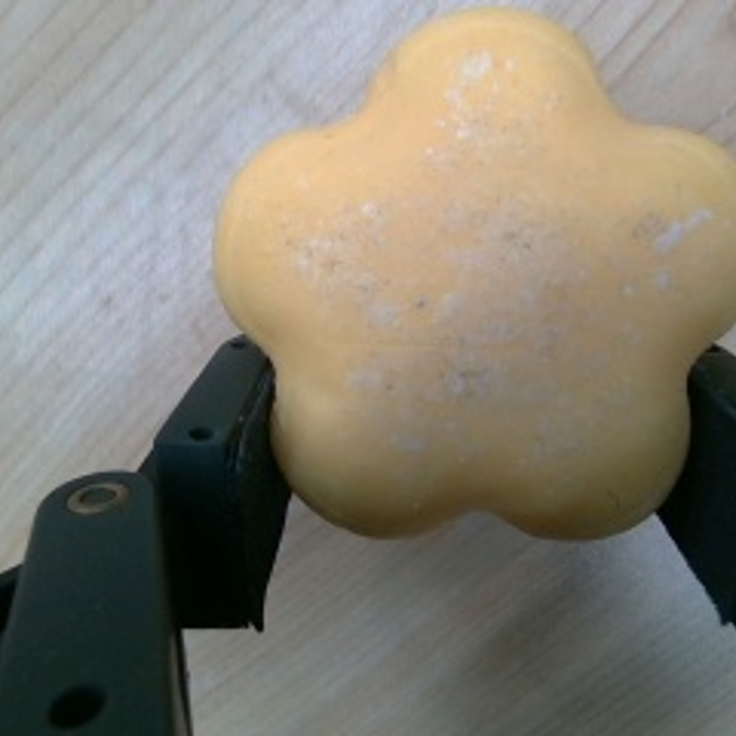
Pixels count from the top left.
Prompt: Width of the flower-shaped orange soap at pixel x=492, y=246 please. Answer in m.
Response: Probably around 0.051 metres.

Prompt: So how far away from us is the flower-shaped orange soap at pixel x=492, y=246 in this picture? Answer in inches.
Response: The depth is 2.4 inches.

